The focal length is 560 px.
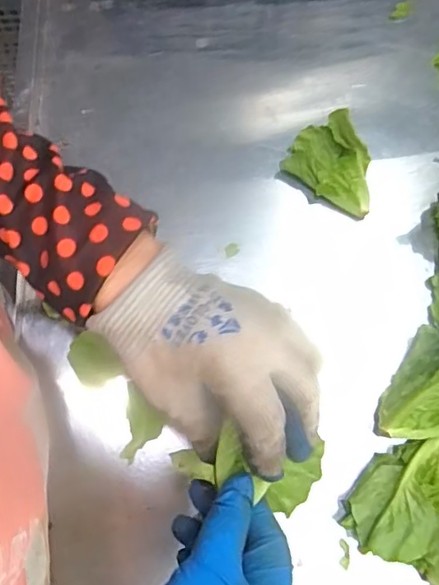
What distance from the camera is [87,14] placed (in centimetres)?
57.5

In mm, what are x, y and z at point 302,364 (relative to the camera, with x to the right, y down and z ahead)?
(44, 38, 297)

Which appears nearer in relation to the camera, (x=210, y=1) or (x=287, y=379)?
(x=287, y=379)

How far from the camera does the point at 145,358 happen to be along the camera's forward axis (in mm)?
290

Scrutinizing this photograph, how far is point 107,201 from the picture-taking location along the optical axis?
300 mm

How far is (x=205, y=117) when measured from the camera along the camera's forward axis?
54.7 centimetres

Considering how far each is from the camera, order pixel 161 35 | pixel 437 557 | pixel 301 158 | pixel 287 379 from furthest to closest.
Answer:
pixel 161 35
pixel 301 158
pixel 437 557
pixel 287 379

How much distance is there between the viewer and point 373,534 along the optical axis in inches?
17.06

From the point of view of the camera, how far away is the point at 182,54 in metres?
0.565

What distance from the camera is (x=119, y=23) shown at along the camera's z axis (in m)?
0.577

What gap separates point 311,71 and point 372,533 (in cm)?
42.6

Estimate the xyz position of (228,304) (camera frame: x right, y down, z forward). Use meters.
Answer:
(0.005, 0.006, 0.290)

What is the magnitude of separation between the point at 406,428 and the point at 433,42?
0.386 metres

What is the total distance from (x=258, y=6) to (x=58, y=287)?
0.426 m

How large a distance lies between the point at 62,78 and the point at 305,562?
0.509 m

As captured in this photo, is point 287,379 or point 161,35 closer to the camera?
point 287,379

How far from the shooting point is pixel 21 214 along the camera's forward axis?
290mm

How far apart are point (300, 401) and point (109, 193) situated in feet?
0.499

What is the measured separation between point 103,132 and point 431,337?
361mm

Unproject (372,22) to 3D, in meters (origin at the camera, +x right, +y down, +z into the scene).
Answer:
(0.157, -0.278, 0.581)

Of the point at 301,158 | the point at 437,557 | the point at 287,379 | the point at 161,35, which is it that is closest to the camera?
the point at 287,379

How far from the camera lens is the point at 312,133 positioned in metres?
0.517
